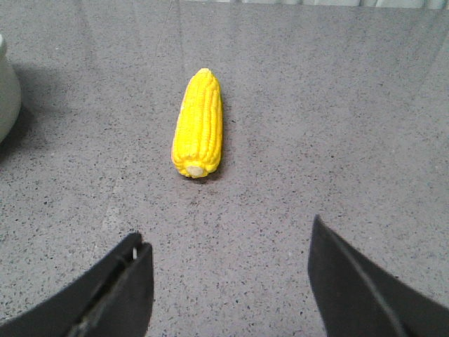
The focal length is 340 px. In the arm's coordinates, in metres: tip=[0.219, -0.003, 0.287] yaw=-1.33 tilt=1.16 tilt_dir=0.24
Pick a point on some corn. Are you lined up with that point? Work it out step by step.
Corn: pixel (198, 126)
Going straight down, the gripper lands: below the picture
Offset right in the picture ≈ -0.031 m
Offset up in the picture ≈ 0.224 m
Picture right, in the arm's axes = (cos(yaw), sin(yaw)) = (cos(-1.33), sin(-1.33)) = (0.238, -0.971)
Picture up, in the arm's axes = (-sin(yaw), cos(yaw)) = (0.971, 0.238)
Move = offset right × picture right + offset up × picture up = -0.031 × (0.238, -0.971) + 0.224 × (0.971, 0.238) = (0.210, 0.083) m
Goal = tip + move = (0.219, -0.003) + (0.210, 0.083) = (0.429, 0.080) m
Distance to move = √(0.210² + 0.083²) = 0.226 m
Lined up (within 0.02 m)? 0.226 ≥ 0.02, so no
